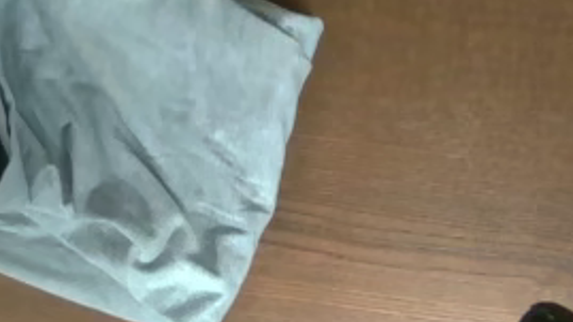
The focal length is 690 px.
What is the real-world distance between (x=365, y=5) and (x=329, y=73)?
0.146 feet

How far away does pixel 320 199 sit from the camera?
409mm

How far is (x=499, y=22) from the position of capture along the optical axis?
409mm

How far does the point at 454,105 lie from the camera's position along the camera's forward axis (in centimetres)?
41.1

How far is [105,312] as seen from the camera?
40.5 cm

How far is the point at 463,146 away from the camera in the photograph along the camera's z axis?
1.356 feet

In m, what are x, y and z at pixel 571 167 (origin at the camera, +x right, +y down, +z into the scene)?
(0.160, 0.002, 0.420)

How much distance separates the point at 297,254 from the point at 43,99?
16.9cm

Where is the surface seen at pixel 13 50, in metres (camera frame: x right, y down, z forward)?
(-0.149, -0.060, 0.360)

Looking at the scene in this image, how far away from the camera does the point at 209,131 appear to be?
1.240 feet

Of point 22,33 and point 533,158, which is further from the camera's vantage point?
point 533,158

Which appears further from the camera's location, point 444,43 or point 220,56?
point 444,43

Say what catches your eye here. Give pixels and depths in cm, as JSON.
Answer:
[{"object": "shirt", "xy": [169, 261], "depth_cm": 37.0}]

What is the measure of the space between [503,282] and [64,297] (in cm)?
25.2

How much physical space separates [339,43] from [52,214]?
7.49 inches

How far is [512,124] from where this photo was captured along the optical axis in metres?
0.41

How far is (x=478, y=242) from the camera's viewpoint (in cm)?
41.9
